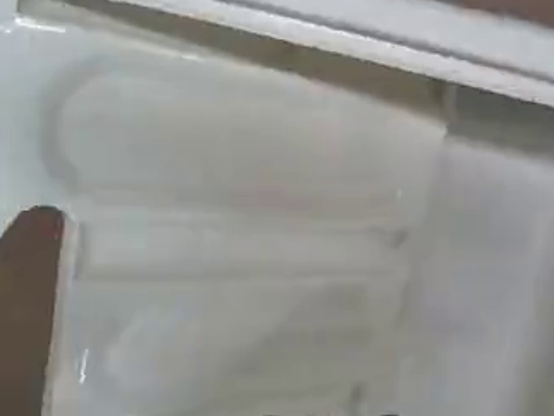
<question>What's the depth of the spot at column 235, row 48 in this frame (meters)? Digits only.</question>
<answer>0.238</answer>
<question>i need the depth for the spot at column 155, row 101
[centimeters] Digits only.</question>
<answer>23.3</answer>
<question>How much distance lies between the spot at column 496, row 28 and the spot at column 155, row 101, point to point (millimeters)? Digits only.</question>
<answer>119</answer>
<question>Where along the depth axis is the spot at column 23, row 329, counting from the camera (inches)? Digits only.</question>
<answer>17.0</answer>
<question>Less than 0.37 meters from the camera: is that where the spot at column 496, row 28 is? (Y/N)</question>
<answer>Y</answer>
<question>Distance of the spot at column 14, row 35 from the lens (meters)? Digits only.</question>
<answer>0.201</answer>
